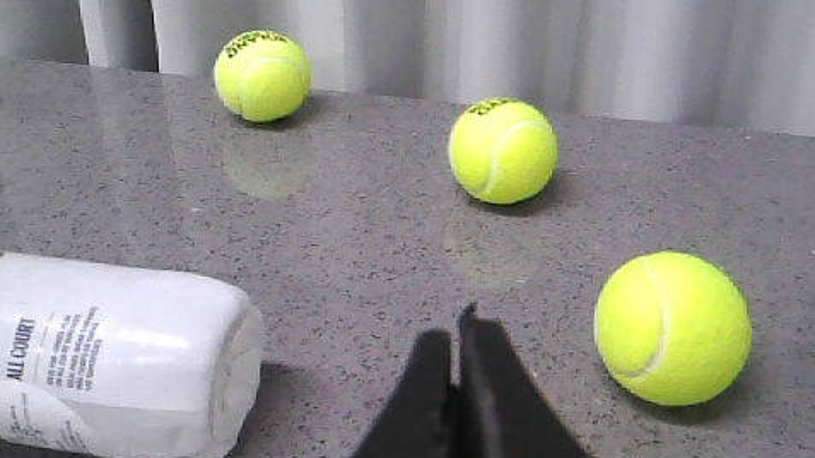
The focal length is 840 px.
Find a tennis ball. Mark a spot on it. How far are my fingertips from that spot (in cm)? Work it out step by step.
Where the fingertips would meet: pixel (467, 389), depth ~ 11.7 cm
Tennis ball: pixel (674, 327), depth ~ 34.9 cm
Ahead = object depth - fingertip depth = 34.9 - 11.7 = 23.2 cm
Right of the fingertips ~ 9.1 cm
Down from the fingertips ~ 3.8 cm
Total distance = sqrt(ahead**2 + right**2 + down**2) = sqrt(23.2**2 + 9.1**2 + 3.8**2) = 25.2 cm
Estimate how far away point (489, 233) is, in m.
0.504
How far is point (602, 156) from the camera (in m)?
0.601
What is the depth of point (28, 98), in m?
0.654
